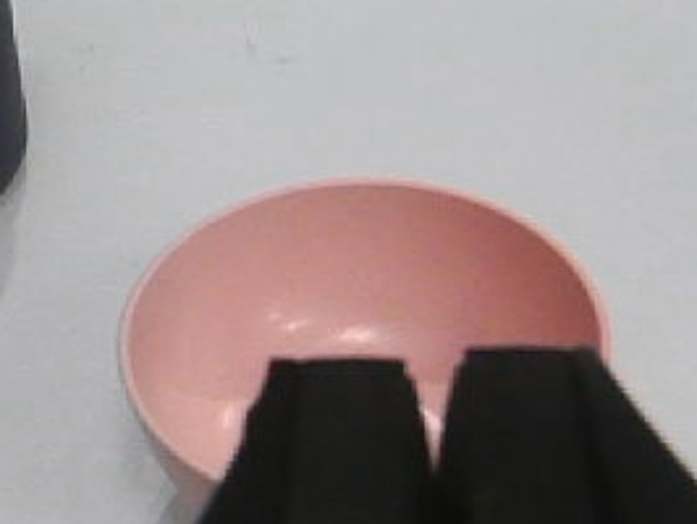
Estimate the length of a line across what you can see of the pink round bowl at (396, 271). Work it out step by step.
Real span ≈ 13.5 cm
Edge pixels: (123, 371), (574, 265)
Span in pixels = √((574 − 123)² + (371 − 265)²) = 463 px
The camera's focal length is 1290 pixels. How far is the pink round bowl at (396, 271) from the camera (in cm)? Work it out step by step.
Depth = focal length × real span ÷ span in pixels = 1290 × 13.5 ÷ 463 = 37.6 cm
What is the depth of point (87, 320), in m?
0.440
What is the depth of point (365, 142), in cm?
54.0
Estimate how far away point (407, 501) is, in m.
0.098
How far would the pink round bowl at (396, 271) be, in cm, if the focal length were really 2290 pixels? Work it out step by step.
Depth = focal length × real span ÷ span in pixels = 2290 × 13.5 ÷ 463 = 66.8 cm
